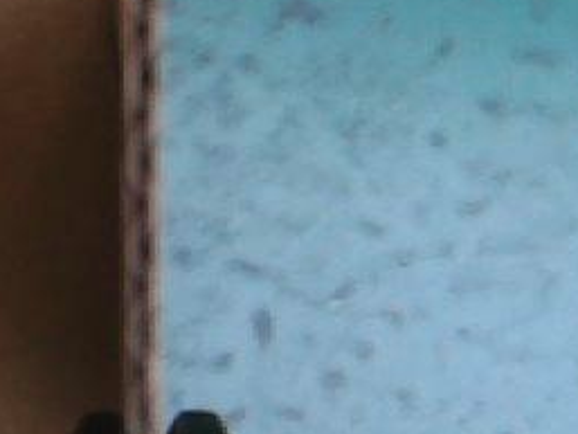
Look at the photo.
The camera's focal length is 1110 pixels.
<question>So how far is the spot at (394, 194) from the spot at (282, 214) (m)? Use a full sentence.</question>
<answer>The vector from the spot at (394, 194) to the spot at (282, 214) has a length of 0.020 metres.</answer>
<question>What's the spatial distance between the spot at (340, 365) and the spot at (340, 219) (m)? Use a full sentence.</question>
<answer>Measured point to point, the spot at (340, 365) and the spot at (340, 219) are 0.023 metres apart.</answer>
<question>What's the depth to the spot at (394, 194) (m)? Use a full sentence.</question>
<answer>Relative to the camera, the spot at (394, 194) sits at a depth of 0.176 metres.</answer>
<question>Is the spot at (558, 405) nearer to the camera than the spot at (282, 214), or the other way round? Use a full sentence.</question>
<answer>Comparing the spot at (282, 214) and the spot at (558, 405), the smaller distance from the camera belongs to the spot at (282, 214).</answer>
<question>Estimate the distance between the camera and the spot at (340, 365). Answer in m. Use a full sentence.</question>
<answer>From the lens, the spot at (340, 365) is about 0.175 metres away.</answer>
